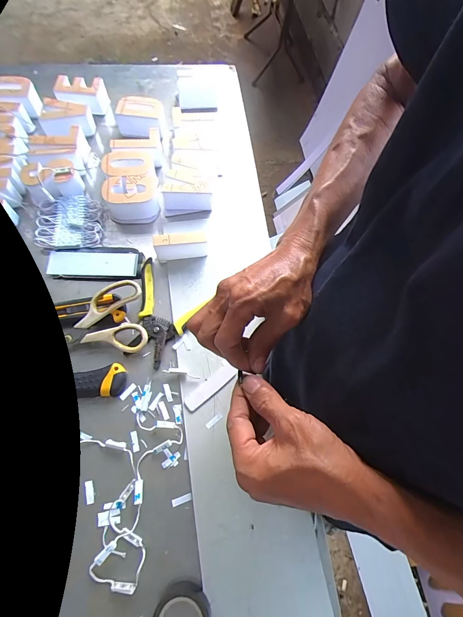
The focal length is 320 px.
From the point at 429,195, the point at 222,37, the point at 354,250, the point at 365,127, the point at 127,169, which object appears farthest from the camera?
the point at 222,37

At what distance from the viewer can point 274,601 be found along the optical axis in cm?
35.8

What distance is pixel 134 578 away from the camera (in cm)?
34.7

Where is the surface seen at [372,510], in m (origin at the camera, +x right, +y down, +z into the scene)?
(0.092, 0.132, 0.208)

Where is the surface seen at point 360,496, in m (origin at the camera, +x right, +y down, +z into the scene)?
(0.085, 0.124, 0.209)

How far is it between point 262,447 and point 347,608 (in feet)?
3.635

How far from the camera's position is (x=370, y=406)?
0.232m

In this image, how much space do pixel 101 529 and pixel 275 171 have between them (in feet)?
5.322

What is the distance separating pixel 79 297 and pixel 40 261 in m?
0.099

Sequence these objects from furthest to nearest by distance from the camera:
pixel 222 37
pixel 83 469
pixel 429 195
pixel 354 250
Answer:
1. pixel 222 37
2. pixel 83 469
3. pixel 354 250
4. pixel 429 195

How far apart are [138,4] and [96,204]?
223.9cm

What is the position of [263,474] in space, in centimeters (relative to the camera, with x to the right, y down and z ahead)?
(2.3, 11.9, 22.7)

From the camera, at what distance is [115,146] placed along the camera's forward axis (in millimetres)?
546

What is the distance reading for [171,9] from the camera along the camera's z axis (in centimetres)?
199.5

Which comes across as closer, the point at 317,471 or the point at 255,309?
the point at 317,471

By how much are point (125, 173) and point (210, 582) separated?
0.582m

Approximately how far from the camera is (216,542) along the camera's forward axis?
37.7cm

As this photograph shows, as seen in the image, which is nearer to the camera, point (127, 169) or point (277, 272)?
point (277, 272)

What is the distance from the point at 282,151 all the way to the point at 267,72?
660 millimetres

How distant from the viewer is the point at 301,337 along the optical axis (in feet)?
0.965

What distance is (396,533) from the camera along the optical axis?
0.205 metres

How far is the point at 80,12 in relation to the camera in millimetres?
1869

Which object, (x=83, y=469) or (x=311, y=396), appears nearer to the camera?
(x=311, y=396)
